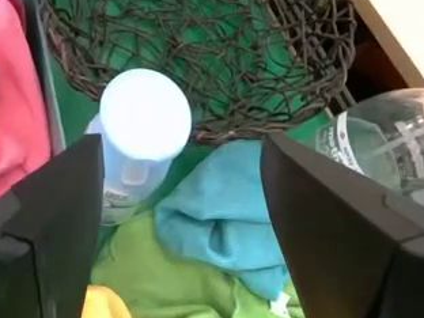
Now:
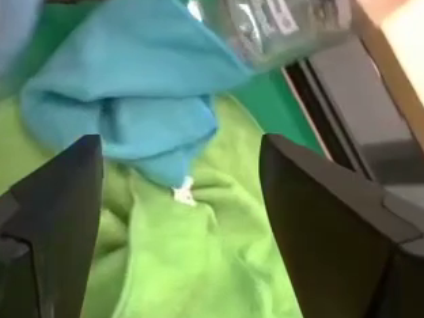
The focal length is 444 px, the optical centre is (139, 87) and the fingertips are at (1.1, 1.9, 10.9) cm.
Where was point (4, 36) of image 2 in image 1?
[153, 184]
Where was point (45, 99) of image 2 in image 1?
[172, 216]
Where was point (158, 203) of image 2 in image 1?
[256, 311]
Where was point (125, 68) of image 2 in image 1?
[232, 198]
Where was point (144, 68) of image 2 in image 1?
[247, 199]
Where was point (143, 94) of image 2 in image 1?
[246, 219]
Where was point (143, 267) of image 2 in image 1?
out of view
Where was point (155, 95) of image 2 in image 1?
[255, 221]
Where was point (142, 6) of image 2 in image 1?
[244, 152]
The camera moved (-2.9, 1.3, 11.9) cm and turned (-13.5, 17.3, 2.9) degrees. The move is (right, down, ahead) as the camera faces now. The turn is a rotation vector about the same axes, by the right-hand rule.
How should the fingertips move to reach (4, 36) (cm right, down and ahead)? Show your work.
Same point in image 1: (153, 184)
Lens distortion: small
With the camera's turn undone = (153, 184) rotated by (13.5, -17.3, -2.9) degrees = (19, 81)
Parallax in y = 81 − 36 = 45 px
Pixels from centre = 81 − 87 = -6 px
Depth = (focal length × move down − pixels from centre × move ahead) ÷ parallax = (444 × 1.3 − (-6) × 11.9) ÷ 45 = (577.2 − (-71.4)) ÷ 45 = 648.6 ÷ 45 = 14.4 cm
Right of the camera = (x − centre x) × depth ÷ focal length = (4 − 139) × 14.4 ÷ 444 = -4.4 cm
Down from the camera = (y − centre y) × depth ÷ focal length = (36 − 87) × 14.4 ÷ 444 = -1.7 cm
Offset = (right, down, depth) − fingertips = (-4.4, -1.7, 14.4) − (1.1, 1.9, 10.9) = (-5.5, -3.6, 3.5) cm
Between the fingers? no
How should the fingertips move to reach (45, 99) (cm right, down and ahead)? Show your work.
Same point in image 1: (172, 216)
Lens distortion: small, but the parallax is too slight for a reliable depth
Depth ≈ 30.0 cm
Right of the camera = (x − centre x) × depth ÷ focal length = (45 − 139) × 30.0 ÷ 444 = -6.4 cm
Down from the camera = (y − centre y) × depth ÷ focal length = (99 − 87) × 30.0 ÷ 444 = 0.8 cm
Offset = (right, down, depth) − fingertips = (-6.4, 0.8, 30.0) − (1.1, 1.9, 10.9) = (-7.5, -1.1, 19.1) cm
Between the fingers? no
